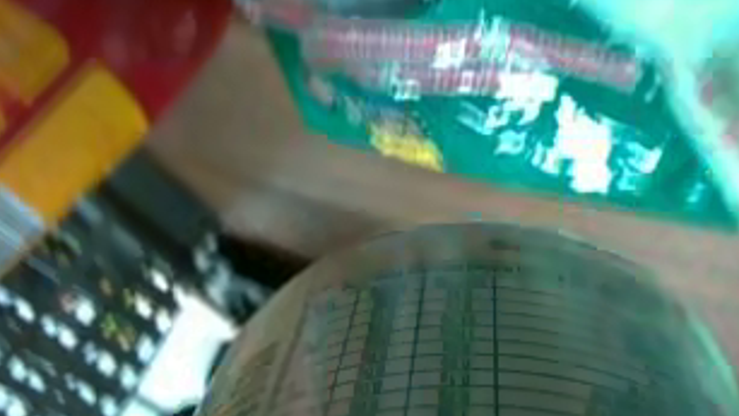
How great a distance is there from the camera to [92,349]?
51.9 centimetres

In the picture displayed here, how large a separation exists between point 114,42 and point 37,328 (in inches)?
12.81

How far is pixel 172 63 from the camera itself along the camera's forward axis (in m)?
0.230

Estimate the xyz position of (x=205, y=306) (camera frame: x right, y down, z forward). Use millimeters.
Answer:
(-113, 69, 577)

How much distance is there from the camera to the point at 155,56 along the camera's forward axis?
225 mm

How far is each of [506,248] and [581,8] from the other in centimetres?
6.8

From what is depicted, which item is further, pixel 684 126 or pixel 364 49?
pixel 364 49

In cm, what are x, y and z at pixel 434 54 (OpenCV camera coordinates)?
(1.5, -3.4, 17.2)

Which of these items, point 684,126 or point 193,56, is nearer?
point 684,126

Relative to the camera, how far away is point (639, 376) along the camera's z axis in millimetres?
70

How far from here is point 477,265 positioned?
0.082 meters

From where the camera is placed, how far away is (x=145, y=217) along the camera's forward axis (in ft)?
1.759

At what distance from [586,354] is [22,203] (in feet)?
0.589

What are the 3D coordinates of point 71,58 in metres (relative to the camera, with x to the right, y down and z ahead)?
(-0.075, -0.039, 0.210)

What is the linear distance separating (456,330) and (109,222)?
476 millimetres

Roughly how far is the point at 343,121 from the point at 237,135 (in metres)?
0.145

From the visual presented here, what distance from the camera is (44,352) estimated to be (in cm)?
49.8

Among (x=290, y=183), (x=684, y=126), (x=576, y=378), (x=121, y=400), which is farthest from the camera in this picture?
(x=121, y=400)

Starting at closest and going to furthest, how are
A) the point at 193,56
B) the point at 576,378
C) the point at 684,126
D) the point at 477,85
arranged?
1. the point at 576,378
2. the point at 684,126
3. the point at 477,85
4. the point at 193,56

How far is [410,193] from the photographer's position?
30.1 centimetres

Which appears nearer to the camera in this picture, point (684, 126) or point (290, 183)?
point (684, 126)

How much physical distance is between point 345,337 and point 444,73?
111 mm

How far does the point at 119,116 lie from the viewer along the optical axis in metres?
0.223
